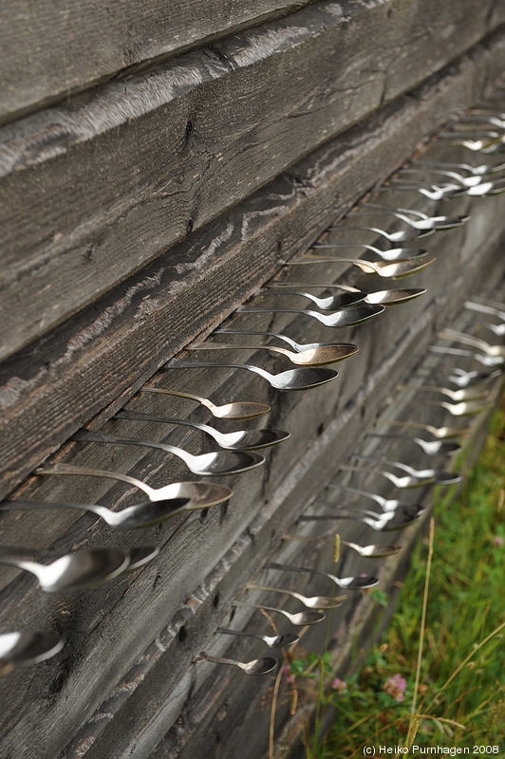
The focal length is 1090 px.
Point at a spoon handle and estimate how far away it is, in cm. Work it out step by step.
Pixel: (92, 474)
Edge pixels: (38, 467), (151, 489)
Size in pixels = sqrt((151 - 38)^2 + (489 - 467)^2) = 115 px
Real size ≈ 9.8 cm
Depth = focal length * real size / size in pixels = 1090 * 9.8 / 115 = 92.9 cm
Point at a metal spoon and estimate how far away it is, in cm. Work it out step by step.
Pixel: (154, 493)
Edge pixels: (36, 469), (230, 497)
Size in pixels = sqrt((230 - 36)^2 + (497 - 469)^2) = 196 px
Real size ≈ 16.8 cm
Depth = focal length * real size / size in pixels = 1090 * 16.8 / 196 = 93.4 cm
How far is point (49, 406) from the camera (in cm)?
93.7
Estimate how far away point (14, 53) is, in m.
0.833
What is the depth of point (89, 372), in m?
0.979
